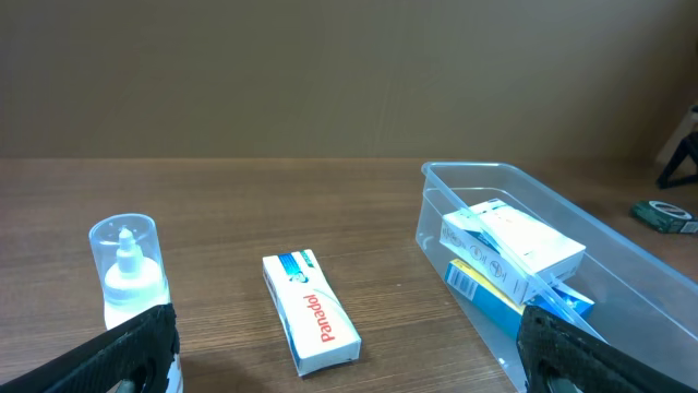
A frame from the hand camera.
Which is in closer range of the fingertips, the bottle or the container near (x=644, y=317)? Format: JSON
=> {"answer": "bottle"}
